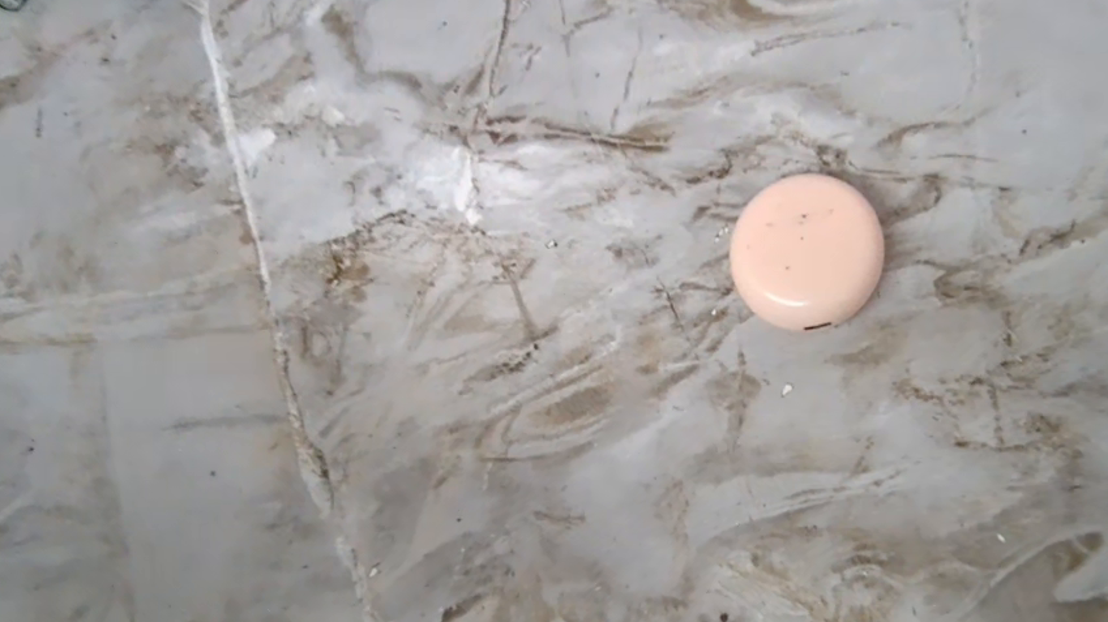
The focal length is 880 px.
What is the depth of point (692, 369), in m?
0.299
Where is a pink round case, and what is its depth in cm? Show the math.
Position in the image: (807, 249)
Endpoints: (730, 252), (885, 252)
Size in the image = 885 - 730 = 155 px
Real size ~ 4.9 cm
Depth = focal length * real size / size in the image = 880 * 4.9 / 155 = 27.8 cm
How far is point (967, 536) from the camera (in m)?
0.259
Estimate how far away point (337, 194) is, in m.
0.364
